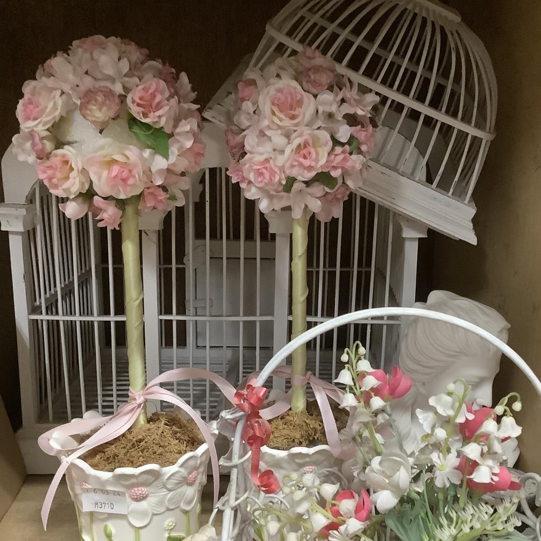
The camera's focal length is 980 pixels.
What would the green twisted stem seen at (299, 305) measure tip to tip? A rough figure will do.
Roughly 14 centimeters
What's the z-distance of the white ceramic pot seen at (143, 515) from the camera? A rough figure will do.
Roughly 64 centimeters
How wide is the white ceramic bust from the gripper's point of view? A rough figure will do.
Roughly 10 centimeters
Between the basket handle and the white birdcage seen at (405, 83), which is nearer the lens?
The basket handle
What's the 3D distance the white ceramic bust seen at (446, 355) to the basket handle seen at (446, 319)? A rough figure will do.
Roughly 10 centimeters
